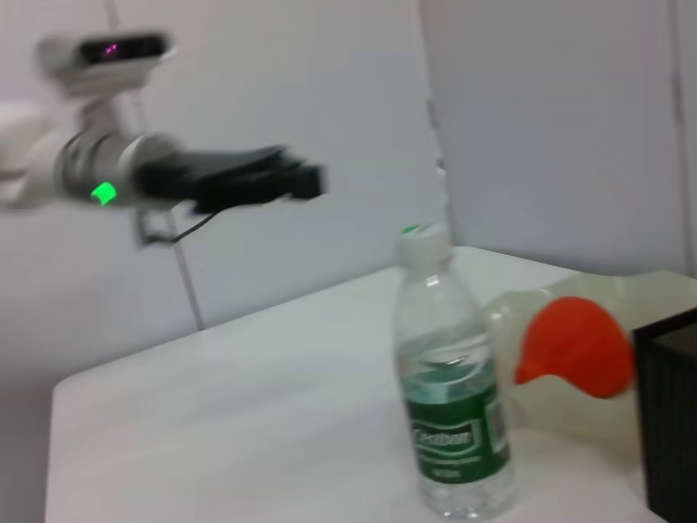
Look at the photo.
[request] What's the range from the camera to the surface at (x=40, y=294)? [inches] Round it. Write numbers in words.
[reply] Thirty-two inches
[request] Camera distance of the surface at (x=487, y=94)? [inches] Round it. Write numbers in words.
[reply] Thirty-four inches
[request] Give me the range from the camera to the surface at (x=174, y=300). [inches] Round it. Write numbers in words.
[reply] Thirty-five inches
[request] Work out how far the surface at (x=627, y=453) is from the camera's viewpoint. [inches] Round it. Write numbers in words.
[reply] Seventeen inches
